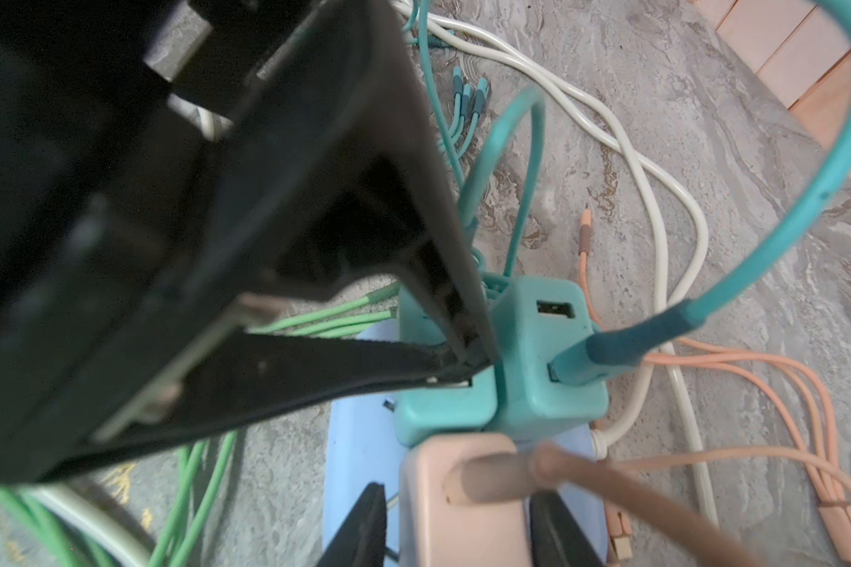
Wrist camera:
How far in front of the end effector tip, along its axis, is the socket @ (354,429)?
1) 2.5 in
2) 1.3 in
2) 1.3 in
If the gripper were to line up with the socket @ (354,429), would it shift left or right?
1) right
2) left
2) left
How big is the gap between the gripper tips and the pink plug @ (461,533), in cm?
1.4 cm
